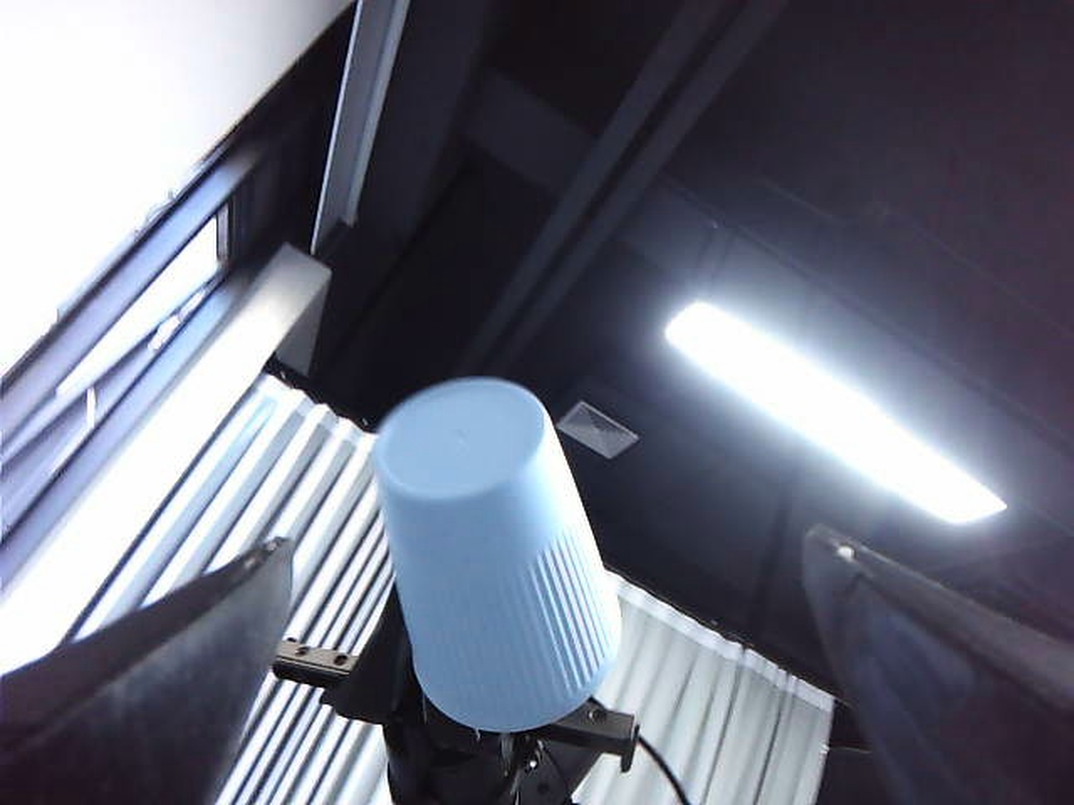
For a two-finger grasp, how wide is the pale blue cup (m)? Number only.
0.069
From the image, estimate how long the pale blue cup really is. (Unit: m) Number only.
0.124
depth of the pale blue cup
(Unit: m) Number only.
0.244
